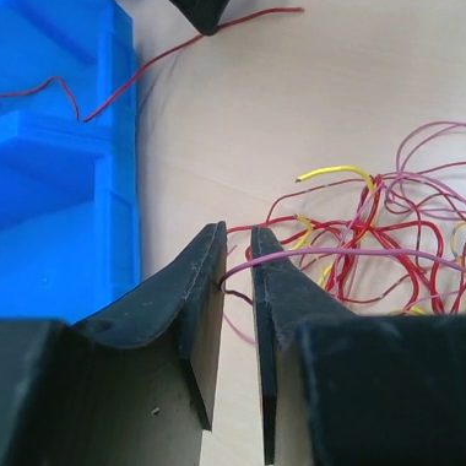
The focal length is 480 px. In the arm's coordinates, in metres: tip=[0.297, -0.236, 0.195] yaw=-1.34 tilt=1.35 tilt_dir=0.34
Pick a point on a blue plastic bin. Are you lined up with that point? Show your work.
Blue plastic bin: at (3, 216)
Where the gripper would land if lowered vertically: (372, 318)
Error right in the image ~ -0.321 m
Error up in the image ~ 0.108 m
Image right, in the arm's axes = (cos(yaw), sin(yaw)) = (cos(-1.34), sin(-1.34)) = (0.229, -0.973)
Image up, in the arm's axes = (-sin(yaw), cos(yaw)) = (0.973, 0.229)
Move = error right * image right + error up * image up = -0.321 * (0.229, -0.973) + 0.108 * (0.973, 0.229) = (0.032, 0.337) m
Goal = tip + move = (0.297, -0.236) + (0.032, 0.337) = (0.329, 0.101) m
Length of the move = sqrt(0.032**2 + 0.337**2) = 0.339 m
Lined up (within 0.02 m)? 0.339 >= 0.02, so no
